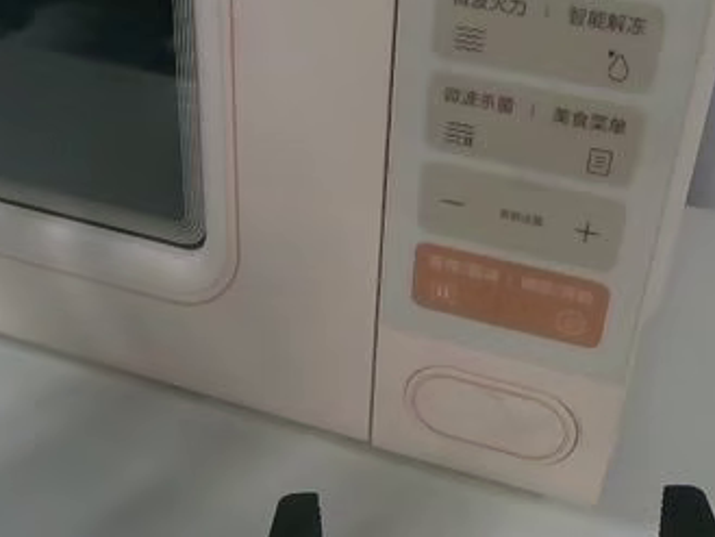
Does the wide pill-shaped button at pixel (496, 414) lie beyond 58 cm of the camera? No.
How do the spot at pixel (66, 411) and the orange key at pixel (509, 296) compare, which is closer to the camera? orange key at pixel (509, 296)
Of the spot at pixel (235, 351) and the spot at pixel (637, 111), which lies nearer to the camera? spot at pixel (637, 111)
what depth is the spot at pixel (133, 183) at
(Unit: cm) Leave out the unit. 29.3
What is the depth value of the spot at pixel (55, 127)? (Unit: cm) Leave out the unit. 29.5
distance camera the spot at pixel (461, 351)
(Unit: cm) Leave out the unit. 26.6
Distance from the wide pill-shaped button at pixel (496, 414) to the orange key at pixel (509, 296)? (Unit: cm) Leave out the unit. 4.5
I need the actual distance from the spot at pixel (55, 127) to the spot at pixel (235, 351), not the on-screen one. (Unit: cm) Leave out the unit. 9.6
